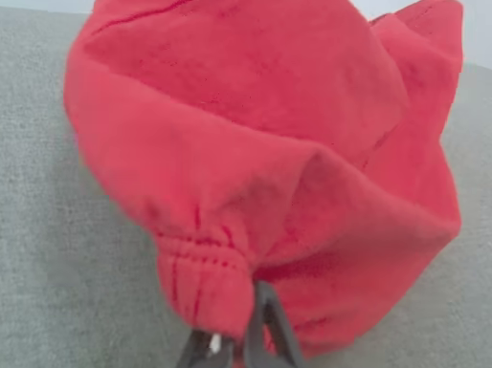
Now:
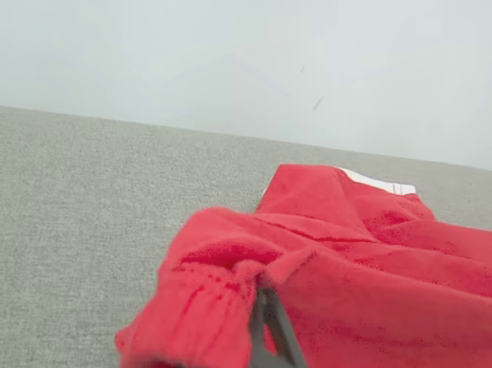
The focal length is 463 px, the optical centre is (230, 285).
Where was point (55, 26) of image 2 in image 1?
out of view
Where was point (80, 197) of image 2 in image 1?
out of view
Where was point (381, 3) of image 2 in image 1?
out of view
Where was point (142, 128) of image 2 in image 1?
out of view
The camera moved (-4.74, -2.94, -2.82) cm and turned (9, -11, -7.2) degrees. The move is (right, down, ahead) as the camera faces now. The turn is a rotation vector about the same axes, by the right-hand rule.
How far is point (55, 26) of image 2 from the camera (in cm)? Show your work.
Same point in image 1: out of view, so can't triangulate
Depth by eye ~ 49.2 cm
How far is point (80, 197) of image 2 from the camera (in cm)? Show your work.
Same point in image 1: out of view, so can't triangulate
Depth by eye ~ 27.8 cm
